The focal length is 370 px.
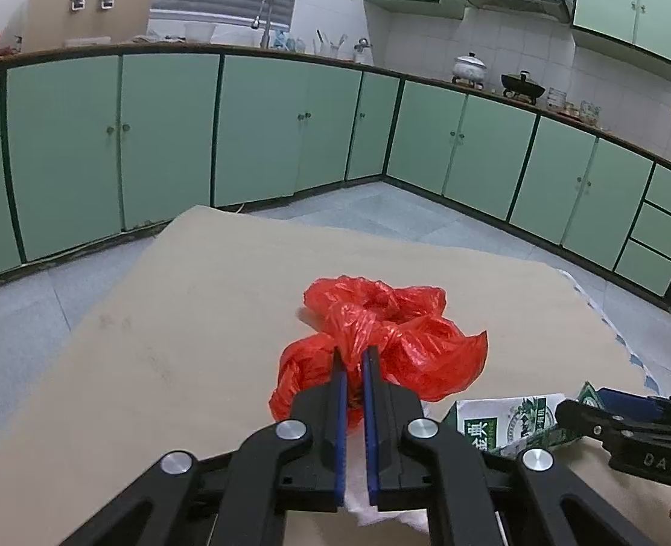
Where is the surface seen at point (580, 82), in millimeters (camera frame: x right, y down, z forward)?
(1607, -1255, 1806)

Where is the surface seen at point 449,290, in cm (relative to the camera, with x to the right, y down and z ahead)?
(12.6, 2.0, 39.6)

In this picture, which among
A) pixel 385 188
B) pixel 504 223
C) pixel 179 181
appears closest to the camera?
pixel 179 181

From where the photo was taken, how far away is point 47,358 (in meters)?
0.757

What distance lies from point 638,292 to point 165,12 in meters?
2.929

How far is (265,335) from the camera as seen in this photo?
0.291 meters

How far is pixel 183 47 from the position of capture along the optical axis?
3.603 feet

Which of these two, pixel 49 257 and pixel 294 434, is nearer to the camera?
pixel 294 434

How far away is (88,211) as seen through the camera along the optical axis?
1130 millimetres

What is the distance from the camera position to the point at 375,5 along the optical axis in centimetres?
230.6

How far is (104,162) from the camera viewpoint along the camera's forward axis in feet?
3.599

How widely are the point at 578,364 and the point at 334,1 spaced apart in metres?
2.618

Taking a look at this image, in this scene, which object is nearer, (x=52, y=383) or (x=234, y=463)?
(x=234, y=463)

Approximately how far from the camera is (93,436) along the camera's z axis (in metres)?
0.178

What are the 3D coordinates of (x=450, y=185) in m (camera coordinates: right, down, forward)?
(0.719, -0.546, 2.196)

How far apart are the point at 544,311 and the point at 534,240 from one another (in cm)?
183.2

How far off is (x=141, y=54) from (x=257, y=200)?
2.983 ft

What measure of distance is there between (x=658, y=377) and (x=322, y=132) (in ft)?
6.505

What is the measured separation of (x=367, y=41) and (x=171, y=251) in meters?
2.689

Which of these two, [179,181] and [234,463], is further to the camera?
[179,181]

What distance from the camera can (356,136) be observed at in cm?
209.0

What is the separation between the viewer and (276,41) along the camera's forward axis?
6.247 ft

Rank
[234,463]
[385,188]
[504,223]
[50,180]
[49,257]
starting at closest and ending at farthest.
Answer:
1. [234,463]
2. [50,180]
3. [49,257]
4. [504,223]
5. [385,188]
